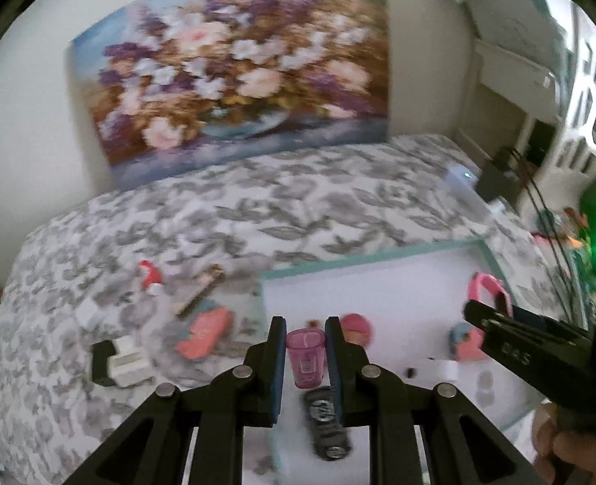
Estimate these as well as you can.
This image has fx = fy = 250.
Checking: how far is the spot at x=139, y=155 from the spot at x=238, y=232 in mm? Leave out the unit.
303
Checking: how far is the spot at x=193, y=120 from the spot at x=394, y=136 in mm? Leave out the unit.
421
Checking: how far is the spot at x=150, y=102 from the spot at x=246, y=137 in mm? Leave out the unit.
207
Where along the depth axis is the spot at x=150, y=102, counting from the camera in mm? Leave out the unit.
357
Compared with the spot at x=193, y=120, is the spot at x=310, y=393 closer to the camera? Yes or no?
yes
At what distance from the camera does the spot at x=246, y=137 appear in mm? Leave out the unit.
442
